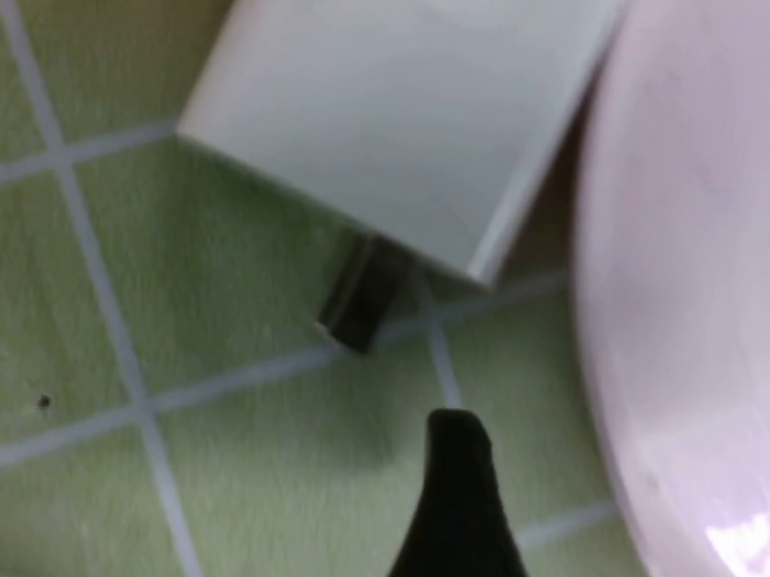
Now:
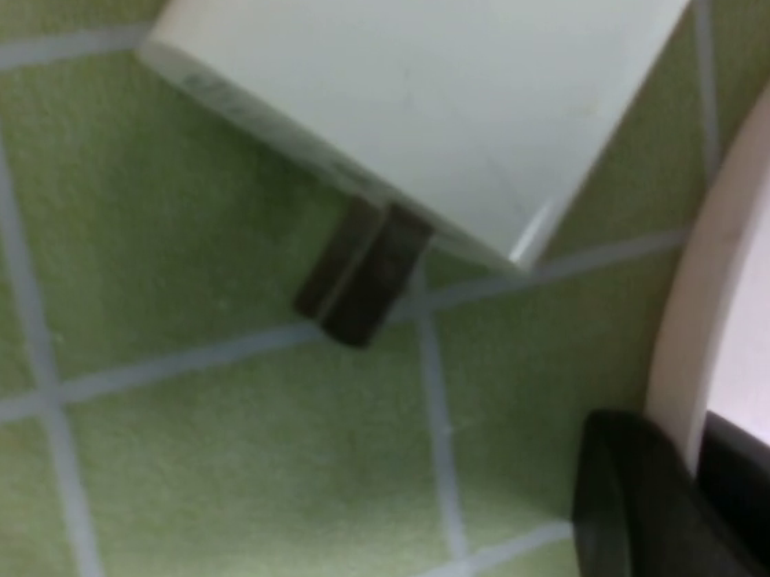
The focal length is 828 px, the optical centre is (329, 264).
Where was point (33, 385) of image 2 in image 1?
[129, 400]
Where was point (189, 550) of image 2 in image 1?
[261, 529]
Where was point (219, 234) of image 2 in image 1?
[260, 271]
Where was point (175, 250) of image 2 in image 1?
[226, 287]
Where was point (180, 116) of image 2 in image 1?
[220, 181]
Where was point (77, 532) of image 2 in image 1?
[171, 516]
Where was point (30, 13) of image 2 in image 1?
[100, 117]
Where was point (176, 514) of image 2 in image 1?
[248, 500]
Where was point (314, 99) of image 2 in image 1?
[290, 165]
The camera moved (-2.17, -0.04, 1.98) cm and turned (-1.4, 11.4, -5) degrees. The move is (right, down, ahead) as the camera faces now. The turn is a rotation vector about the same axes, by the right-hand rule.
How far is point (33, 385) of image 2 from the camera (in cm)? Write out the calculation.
Same point in image 1: (129, 400)
Lens distortion: small
Corrected for the turn = (129, 400) rotated by (1.4, -11.4, 5) degrees = (-67, 362)
Disparity in x = -67 - 33 = -100 px
Pixels from centre = -67 - 329 = -396 px
Depth = (focal length × move right - pixels from centre × move ahead) / disparity = (828 × (-2.17) - (-396) × 1.98) / (-100) = (-1796.76 - (-784.08)) / (-100) = -1012.68 / (-100) = 10.1 cm
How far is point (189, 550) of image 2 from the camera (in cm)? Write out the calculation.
Same point in image 1: (261, 529)
Lens distortion: small
Corrected for the turn = (261, 529) rotated by (1.4, -11.4, 5) degrees = (68, 502)
Disparity in x = 68 - 189 = -121 px
Pixels from centre = 68 - 329 = -261 px
Depth = (focal length × move right - pixels from centre × move ahead) / disparity = (828 × (-2.17) - (-261) × 1.98) / (-121) = (-1796.76 - (-516.78)) / (-121) = -1279.98 / (-121) = 10.6 cm
